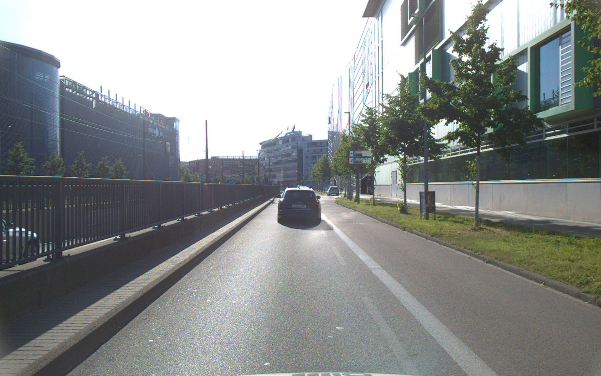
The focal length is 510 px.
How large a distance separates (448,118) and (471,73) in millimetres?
1539

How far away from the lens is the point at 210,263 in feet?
33.1

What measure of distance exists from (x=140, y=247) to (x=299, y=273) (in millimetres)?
2969

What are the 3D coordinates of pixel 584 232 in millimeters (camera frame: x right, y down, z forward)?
(7965, 1279, 14439)

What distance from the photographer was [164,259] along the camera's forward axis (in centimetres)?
949

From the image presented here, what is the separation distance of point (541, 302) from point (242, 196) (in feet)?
78.1

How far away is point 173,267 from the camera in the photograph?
8620 mm

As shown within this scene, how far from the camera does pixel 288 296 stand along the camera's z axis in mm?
7184

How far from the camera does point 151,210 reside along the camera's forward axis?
35.1 feet

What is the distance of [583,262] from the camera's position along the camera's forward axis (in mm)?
9569

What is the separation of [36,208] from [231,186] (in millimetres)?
18614

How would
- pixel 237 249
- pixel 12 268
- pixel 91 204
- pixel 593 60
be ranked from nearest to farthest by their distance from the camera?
pixel 12 268 < pixel 91 204 < pixel 593 60 < pixel 237 249

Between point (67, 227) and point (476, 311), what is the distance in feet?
17.8

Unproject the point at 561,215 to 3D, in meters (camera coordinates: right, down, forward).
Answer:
(10.48, 1.18, 20.71)

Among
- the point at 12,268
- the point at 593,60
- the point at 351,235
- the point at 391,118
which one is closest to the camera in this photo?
the point at 12,268

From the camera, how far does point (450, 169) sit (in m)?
47.5

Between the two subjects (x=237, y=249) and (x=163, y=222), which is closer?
(x=163, y=222)

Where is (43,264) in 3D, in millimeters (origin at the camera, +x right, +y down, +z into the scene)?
(-3187, 929, 6159)

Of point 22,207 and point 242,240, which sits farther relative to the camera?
point 242,240

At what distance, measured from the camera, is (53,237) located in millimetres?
6248

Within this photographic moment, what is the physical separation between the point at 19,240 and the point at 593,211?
18.8 m

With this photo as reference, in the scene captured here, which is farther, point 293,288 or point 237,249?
point 237,249

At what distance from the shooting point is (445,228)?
16.9 metres
